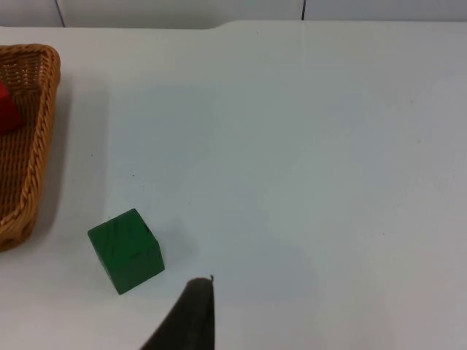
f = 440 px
| the green cube at (x=127, y=248) grasp width (millimetres) | 49 |
| the woven basket distance to camera (millimetres) | 578 |
| range to the green cube at (x=127, y=248) (millimetres) | 398 |
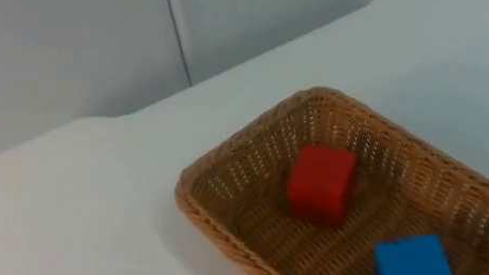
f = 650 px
| the red cube grasp width (millimetres) | 52 |
| the red cube distance to camera (millimetres) | 560 |
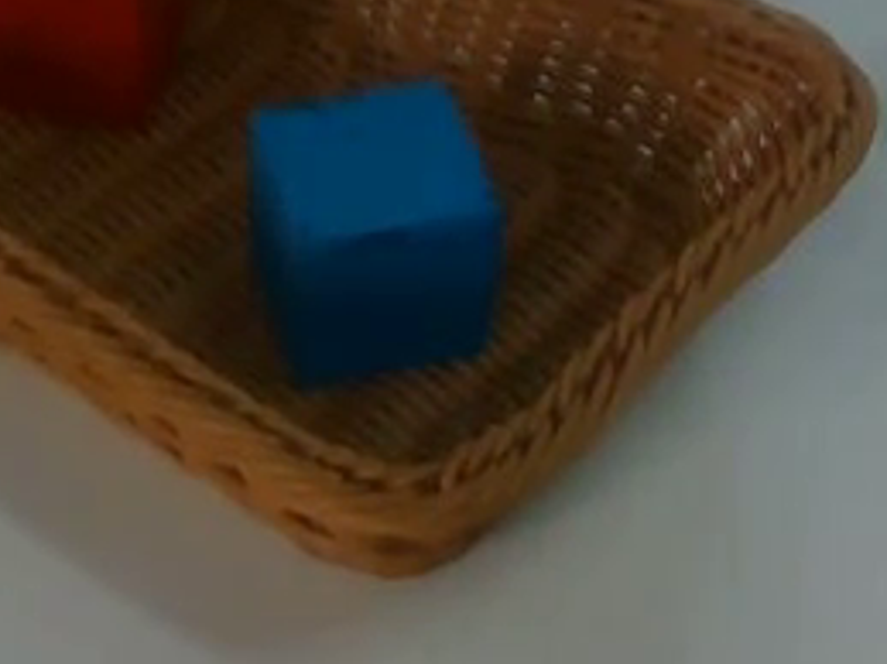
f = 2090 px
| the blue cube grasp width (millimetres) | 62 |
| the blue cube distance to camera (millimetres) | 489 |
